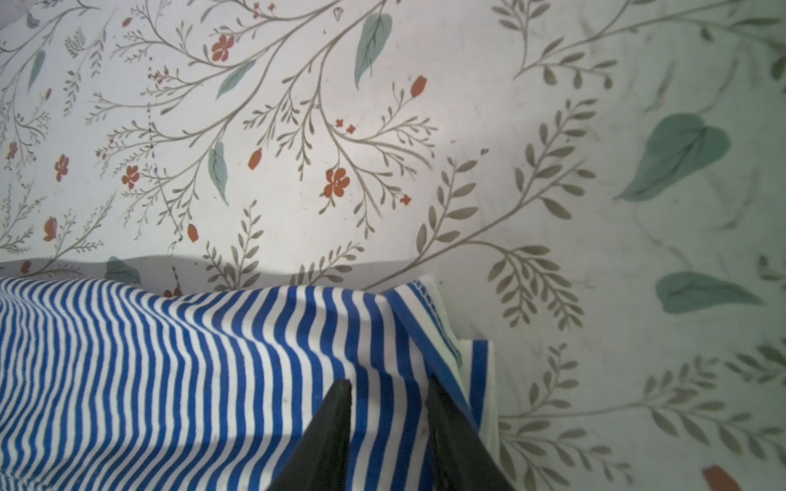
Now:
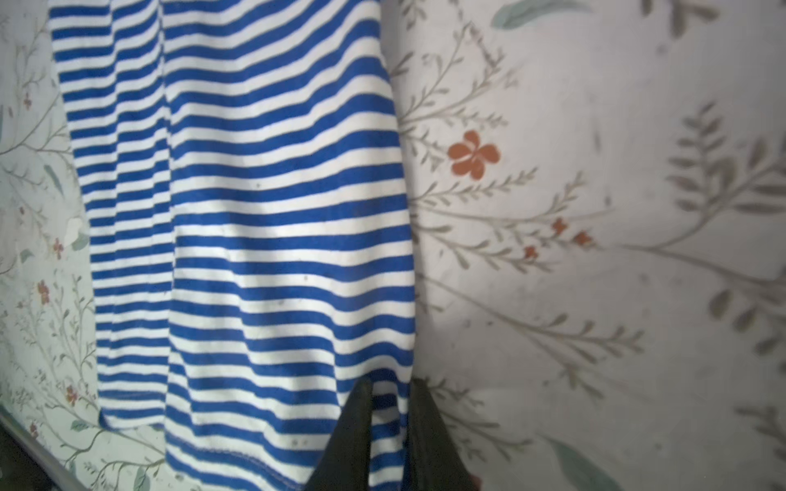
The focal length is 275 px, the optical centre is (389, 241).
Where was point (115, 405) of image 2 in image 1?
out of view
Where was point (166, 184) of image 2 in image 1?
out of view
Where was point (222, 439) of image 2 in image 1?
out of view
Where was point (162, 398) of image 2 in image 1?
out of view
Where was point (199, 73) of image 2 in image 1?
out of view
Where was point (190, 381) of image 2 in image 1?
out of view
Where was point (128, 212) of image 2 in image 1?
out of view
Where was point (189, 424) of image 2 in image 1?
out of view
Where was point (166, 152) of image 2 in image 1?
out of view
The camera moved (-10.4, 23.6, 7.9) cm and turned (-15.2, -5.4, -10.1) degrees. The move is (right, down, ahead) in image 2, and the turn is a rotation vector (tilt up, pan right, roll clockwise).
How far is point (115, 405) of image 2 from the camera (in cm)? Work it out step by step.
Same point in image 1: out of view, so can't triangulate
Depth by eye ≈ 16.0 cm
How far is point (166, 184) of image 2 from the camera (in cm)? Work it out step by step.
Same point in image 1: out of view, so can't triangulate
Depth by eye ≈ 13.3 cm
